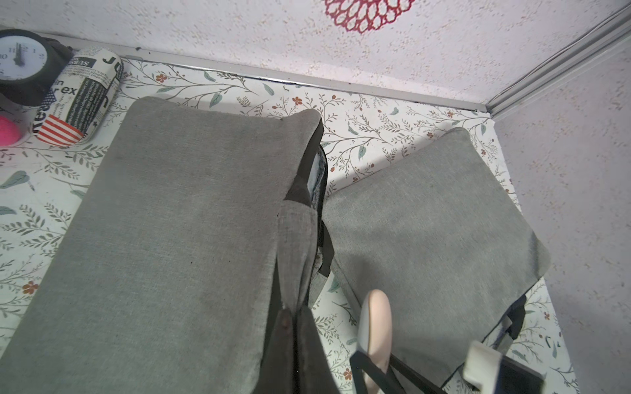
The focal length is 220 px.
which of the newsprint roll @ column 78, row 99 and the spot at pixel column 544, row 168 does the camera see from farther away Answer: the spot at pixel column 544, row 168
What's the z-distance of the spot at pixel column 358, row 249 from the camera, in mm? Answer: roughly 344 millimeters
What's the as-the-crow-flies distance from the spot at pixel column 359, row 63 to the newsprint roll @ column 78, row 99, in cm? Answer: roughly 46.6 centimeters
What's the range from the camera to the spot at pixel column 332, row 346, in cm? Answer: roughly 30.6 centimeters
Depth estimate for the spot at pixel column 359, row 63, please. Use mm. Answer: roughly 448 millimeters
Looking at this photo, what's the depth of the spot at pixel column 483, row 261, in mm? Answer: roughly 389 millimeters
